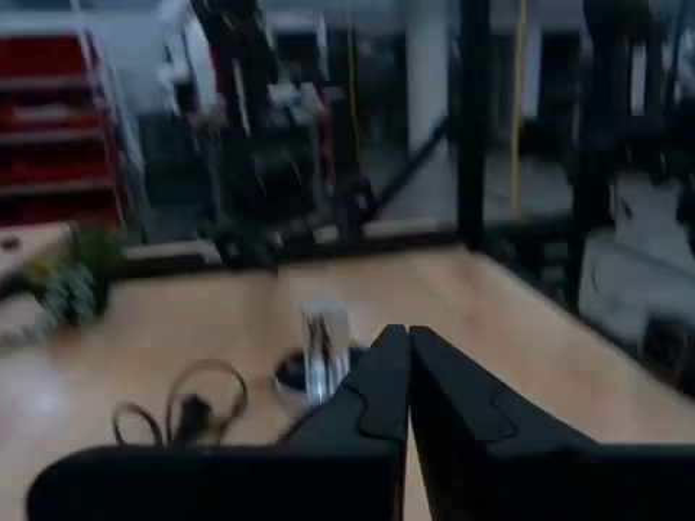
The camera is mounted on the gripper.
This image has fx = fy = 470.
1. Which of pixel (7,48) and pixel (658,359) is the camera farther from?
Pixel (7,48).
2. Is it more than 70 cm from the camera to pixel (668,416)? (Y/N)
N.
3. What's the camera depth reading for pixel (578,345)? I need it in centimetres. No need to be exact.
About 45 cm.
